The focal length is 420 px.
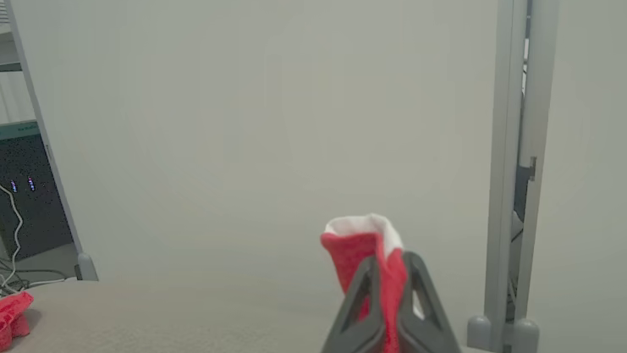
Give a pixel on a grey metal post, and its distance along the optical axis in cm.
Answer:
(506, 146), 56.3 cm

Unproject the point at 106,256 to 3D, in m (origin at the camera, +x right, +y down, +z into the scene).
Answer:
(-0.496, 0.198, 1.080)

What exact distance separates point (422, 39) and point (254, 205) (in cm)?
42.2

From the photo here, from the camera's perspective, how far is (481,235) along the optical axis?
601 mm

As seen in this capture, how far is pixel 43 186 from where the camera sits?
165.9cm

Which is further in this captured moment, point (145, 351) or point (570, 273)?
point (570, 273)

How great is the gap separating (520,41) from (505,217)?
0.242m

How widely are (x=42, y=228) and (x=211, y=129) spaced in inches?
46.54

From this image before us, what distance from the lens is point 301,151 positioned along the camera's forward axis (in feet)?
2.406

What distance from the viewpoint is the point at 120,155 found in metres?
0.963

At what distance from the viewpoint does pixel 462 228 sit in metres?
0.614

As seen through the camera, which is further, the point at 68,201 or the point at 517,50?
the point at 68,201

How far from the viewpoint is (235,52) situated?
2.481ft

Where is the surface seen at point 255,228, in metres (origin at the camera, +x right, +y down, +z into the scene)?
(-0.111, 0.101, 0.824)

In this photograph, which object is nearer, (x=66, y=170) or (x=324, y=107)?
(x=324, y=107)

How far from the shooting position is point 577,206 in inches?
20.82

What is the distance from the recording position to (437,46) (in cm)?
58.3

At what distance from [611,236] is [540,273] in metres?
0.113

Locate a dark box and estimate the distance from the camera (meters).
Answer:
(24, 202), 1.611 meters
